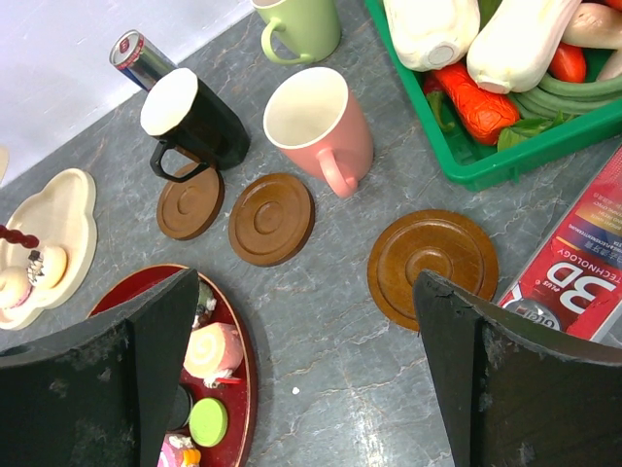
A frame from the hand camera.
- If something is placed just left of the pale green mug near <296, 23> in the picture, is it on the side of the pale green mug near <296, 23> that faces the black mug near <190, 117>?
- yes
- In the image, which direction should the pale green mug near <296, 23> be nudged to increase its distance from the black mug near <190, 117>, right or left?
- right
